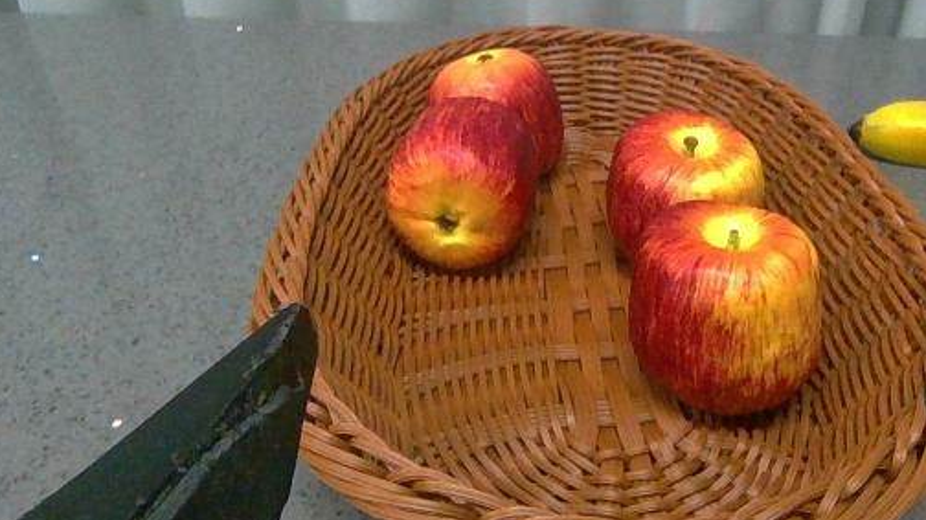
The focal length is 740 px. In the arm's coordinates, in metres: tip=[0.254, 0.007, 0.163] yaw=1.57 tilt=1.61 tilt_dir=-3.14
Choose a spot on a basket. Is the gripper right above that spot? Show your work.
Basket: at (564, 519)
Where the gripper would land: below the picture
Error right in the picture ≈ -0.003 m
Error up in the picture ≈ 0.026 m
Picture right, in the arm's axes = (cos(yaw), sin(yaw)) = (cos(1.57), sin(1.57)) = (0.001, 1.000)
Picture up, in the arm's axes = (-sin(yaw), cos(yaw)) = (-1.000, 0.001)
Move = error right × picture right + error up × picture up = -0.003 × (0.001, 1.000) + 0.026 × (-1.000, 0.001) = (-0.026, -0.003) m
Goal = tip + move = (0.254, 0.007) + (-0.026, -0.003) = (0.228, 0.004) m
Distance to move = √((-0.026)² + (-0.003)²) = 0.026 m
Lined up (within 0.02 m)? 0.026 ≥ 0.02, so no
